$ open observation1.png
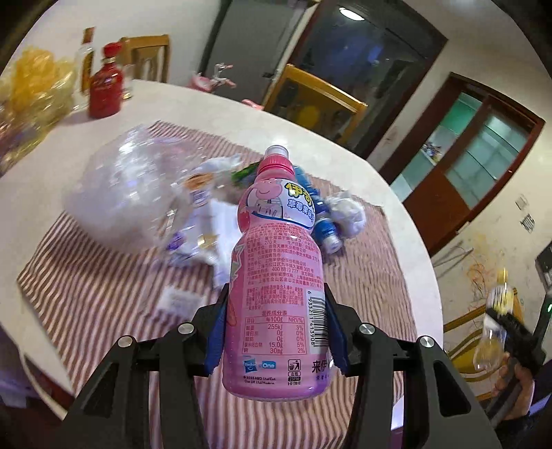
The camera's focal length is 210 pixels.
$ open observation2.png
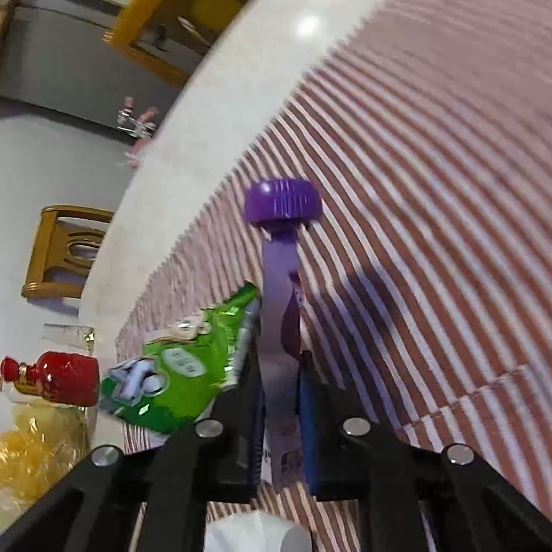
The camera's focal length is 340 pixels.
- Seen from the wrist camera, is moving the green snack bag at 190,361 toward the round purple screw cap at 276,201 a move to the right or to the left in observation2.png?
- Right.
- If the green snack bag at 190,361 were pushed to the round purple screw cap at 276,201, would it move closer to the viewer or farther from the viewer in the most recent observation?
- Closer.
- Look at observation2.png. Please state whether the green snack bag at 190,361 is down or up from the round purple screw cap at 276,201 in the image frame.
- Down.
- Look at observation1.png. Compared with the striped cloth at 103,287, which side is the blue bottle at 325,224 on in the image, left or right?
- Right.
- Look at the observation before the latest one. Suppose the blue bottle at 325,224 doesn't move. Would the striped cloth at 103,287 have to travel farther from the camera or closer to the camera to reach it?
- Farther.
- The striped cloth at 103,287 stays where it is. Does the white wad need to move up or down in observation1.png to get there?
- Down.
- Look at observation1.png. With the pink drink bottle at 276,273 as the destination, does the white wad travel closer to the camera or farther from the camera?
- Closer.
